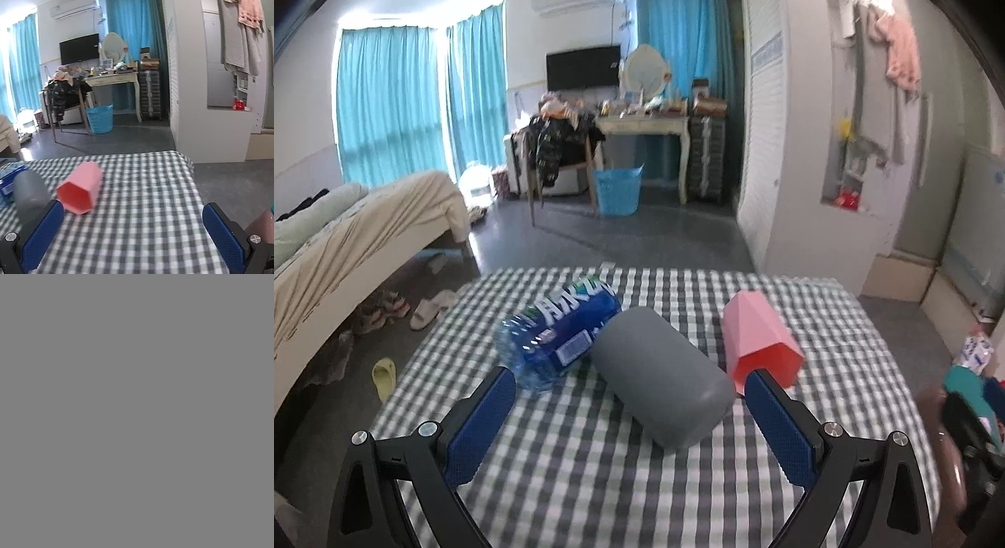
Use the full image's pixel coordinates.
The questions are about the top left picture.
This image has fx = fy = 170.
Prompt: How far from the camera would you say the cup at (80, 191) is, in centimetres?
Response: roughly 23.6 cm

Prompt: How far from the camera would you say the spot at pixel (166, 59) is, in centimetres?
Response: roughly 227.1 cm

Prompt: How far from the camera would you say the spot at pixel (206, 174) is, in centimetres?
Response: roughly 115.4 cm

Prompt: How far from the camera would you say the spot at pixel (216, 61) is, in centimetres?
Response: roughly 96.5 cm

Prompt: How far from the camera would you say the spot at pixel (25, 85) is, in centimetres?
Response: roughly 283.7 cm

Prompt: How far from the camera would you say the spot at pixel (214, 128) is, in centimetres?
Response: roughly 112.4 cm

